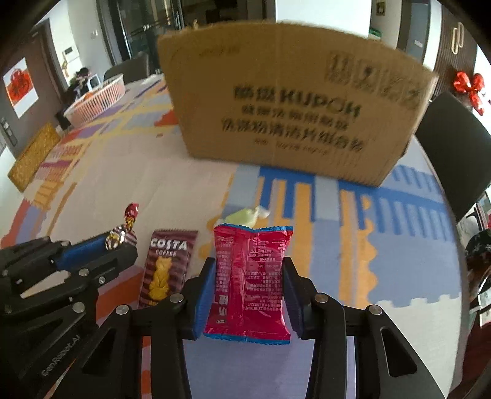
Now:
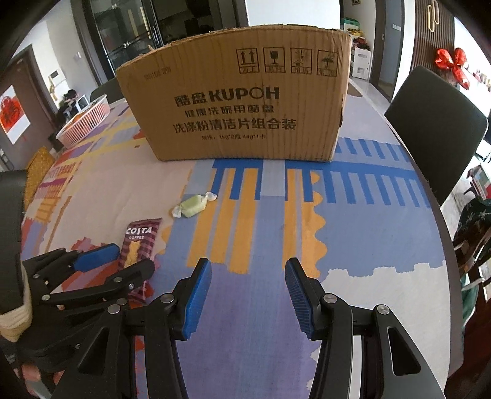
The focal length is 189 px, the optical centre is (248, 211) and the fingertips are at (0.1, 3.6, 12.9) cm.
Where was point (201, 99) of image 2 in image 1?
[268, 96]
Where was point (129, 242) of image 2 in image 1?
[155, 257]
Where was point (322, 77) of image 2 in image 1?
[403, 107]
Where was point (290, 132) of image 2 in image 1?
[354, 153]
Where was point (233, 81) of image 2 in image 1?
[315, 86]
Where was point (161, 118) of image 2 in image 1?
[209, 108]
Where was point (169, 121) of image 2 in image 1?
[219, 113]
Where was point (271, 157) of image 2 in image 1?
[325, 174]
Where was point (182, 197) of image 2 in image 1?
[224, 207]
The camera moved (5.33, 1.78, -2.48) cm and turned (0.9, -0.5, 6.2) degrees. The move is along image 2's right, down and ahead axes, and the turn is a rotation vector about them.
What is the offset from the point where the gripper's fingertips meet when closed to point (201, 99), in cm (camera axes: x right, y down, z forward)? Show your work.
Match in image 1: (268, 96)
Lens distortion: too large to triangulate
Depth ≈ 15.6 cm
Right of the camera ≈ -4.5 cm
Down from the camera ≈ -10.8 cm
Offset = (right, down, depth) - fingertips = (-4.5, -10.8, 15.6) - (0.1, 3.6, 12.9) = (-4.6, -14.4, 2.7) cm
Between the fingers? no
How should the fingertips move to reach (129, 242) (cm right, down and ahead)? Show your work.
Match in image 1: (155, 257)
Lens distortion: too large to triangulate
Depth ≈ 17.4 cm
Right of the camera ≈ -12.9 cm
Down from the camera ≈ 3.4 cm
Offset = (right, down, depth) - fingertips = (-12.9, 3.4, 17.4) - (0.1, 3.6, 12.9) = (-13.0, -0.2, 4.5) cm
Between the fingers? no
